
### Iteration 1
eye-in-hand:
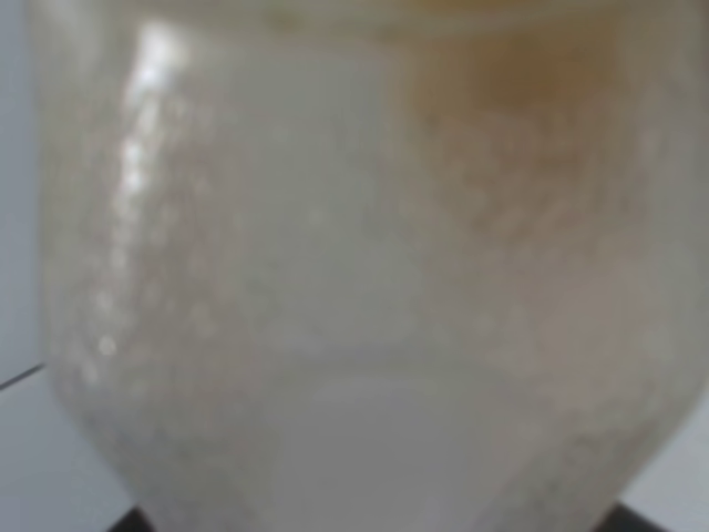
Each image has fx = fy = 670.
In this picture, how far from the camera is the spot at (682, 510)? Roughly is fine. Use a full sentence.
The depth of the spot at (682, 510) is 350 mm.
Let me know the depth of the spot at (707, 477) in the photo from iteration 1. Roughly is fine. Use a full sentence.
The depth of the spot at (707, 477) in the photo from iteration 1 is 340 mm.

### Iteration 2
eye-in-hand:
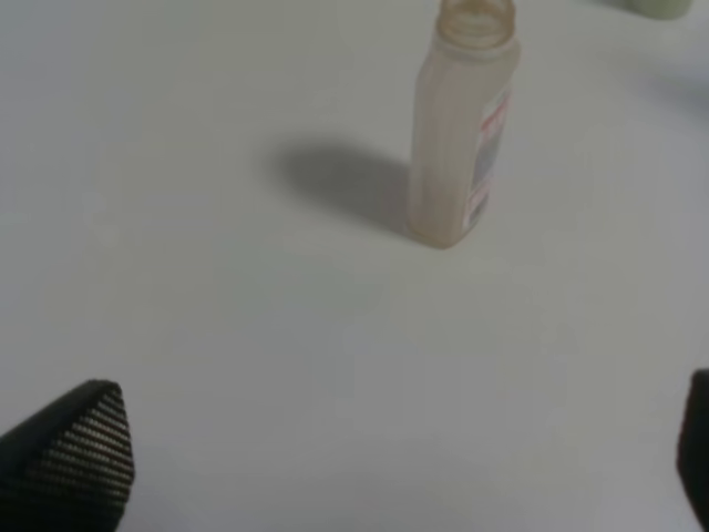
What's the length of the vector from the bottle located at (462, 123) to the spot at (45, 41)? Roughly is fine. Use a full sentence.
Measured in 3D, the distance from the bottle located at (462, 123) to the spot at (45, 41) is 371 mm.

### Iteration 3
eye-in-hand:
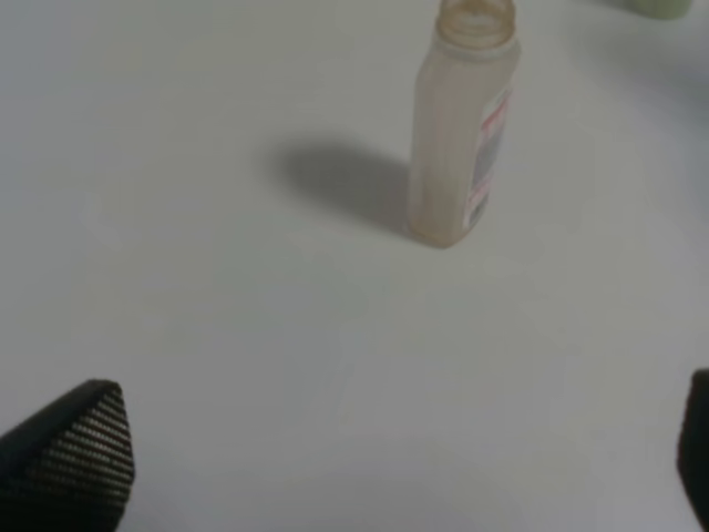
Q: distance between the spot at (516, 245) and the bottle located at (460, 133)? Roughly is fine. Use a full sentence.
The spot at (516, 245) and the bottle located at (460, 133) are 99 mm apart.
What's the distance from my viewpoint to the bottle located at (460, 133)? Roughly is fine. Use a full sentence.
The bottle located at (460, 133) has a depth from the camera of 322 mm.
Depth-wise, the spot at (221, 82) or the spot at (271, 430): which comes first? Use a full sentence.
In the comparison between the spot at (221, 82) and the spot at (271, 430), the closer to the camera is the spot at (271, 430).
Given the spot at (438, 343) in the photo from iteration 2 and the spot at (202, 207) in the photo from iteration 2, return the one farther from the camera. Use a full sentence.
Between the spot at (438, 343) in the photo from iteration 2 and the spot at (202, 207) in the photo from iteration 2, the more distant from the lens is the spot at (202, 207) in the photo from iteration 2.
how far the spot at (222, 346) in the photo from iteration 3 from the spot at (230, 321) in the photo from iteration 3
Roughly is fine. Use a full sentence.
The spot at (222, 346) in the photo from iteration 3 and the spot at (230, 321) in the photo from iteration 3 are 15 mm apart.
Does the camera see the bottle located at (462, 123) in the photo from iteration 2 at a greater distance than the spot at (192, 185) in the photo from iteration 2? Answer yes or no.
no
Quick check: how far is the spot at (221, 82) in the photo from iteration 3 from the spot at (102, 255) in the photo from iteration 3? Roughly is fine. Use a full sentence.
The actual distance between the spot at (221, 82) in the photo from iteration 3 and the spot at (102, 255) in the photo from iteration 3 is close to 167 mm.
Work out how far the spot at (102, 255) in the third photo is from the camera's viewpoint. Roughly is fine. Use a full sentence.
Looking through the camera, the spot at (102, 255) in the third photo is about 392 mm away.
